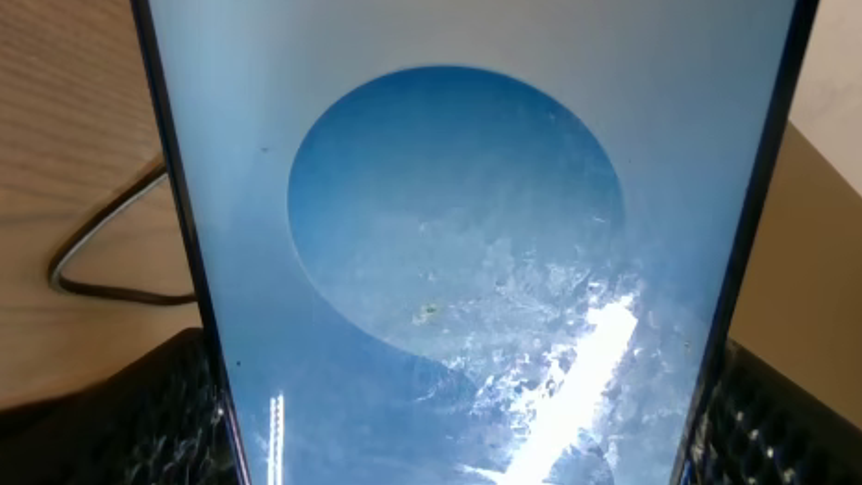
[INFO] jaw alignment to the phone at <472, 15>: 0.1 inches right; 2.3 inches up
